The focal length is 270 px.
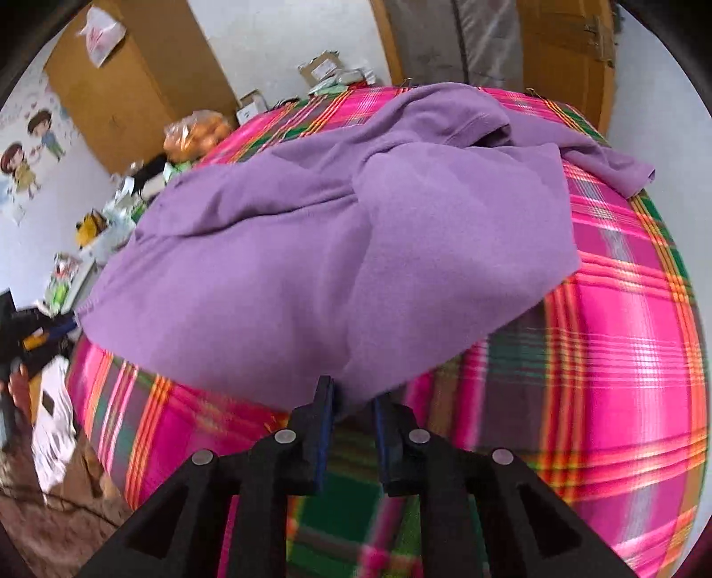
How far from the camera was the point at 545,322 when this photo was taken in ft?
0.42

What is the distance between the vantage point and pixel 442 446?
70 millimetres

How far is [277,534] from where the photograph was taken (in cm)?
4.3

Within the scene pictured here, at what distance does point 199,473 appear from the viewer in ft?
0.19

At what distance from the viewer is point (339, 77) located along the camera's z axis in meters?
0.96

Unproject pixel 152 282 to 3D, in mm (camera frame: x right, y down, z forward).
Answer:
(-197, -30, 215)

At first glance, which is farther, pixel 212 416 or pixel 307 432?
pixel 212 416

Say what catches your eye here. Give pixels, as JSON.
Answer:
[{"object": "purple knit garment", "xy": [334, 248]}, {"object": "wooden cabinet", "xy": [119, 89]}]

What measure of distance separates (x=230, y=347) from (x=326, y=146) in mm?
207

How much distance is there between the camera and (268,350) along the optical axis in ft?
0.47

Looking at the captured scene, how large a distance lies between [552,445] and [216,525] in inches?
5.59

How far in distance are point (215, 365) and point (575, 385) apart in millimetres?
207

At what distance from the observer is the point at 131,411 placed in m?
0.18

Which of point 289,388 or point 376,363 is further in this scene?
point 289,388

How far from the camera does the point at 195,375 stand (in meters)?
0.15

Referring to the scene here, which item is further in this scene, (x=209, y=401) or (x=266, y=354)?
(x=209, y=401)

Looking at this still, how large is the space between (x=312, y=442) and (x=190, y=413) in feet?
0.47

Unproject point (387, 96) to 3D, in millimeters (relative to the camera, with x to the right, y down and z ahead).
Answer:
(65, -417, 402)
